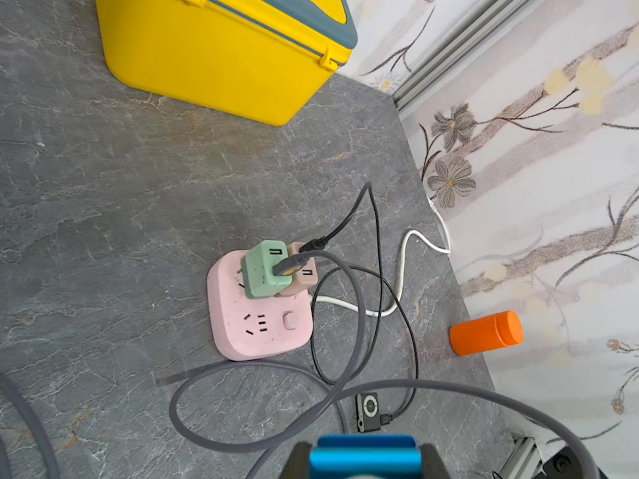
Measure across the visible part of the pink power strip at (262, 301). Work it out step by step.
Physical size ~ 10.3 cm
Endpoints: (209, 309), (309, 296)
Apparent size = sqrt((309 - 209)**2 + (309 - 296)**2) = 101 px
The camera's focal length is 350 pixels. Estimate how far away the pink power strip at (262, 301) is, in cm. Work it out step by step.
Distance = focal length * physical size / apparent size = 350 * 10.3 / 101 = 35.7 cm
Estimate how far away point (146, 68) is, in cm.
33.1
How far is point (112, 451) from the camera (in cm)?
25.3
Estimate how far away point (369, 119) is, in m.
0.671
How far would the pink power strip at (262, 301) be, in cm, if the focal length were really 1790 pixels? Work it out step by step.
Distance = focal length * physical size / apparent size = 1790 * 10.3 / 101 = 182.5 cm
